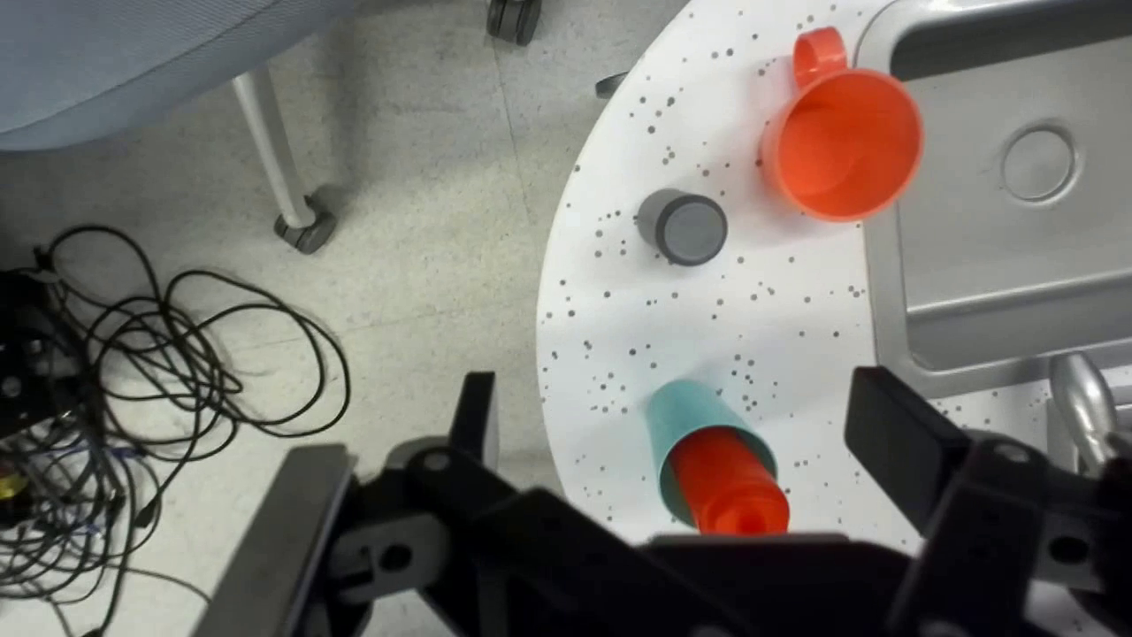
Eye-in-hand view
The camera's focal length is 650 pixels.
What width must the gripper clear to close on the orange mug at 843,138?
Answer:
6.0cm
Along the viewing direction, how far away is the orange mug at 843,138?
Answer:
27.9cm
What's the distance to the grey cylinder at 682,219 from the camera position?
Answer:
23.9cm
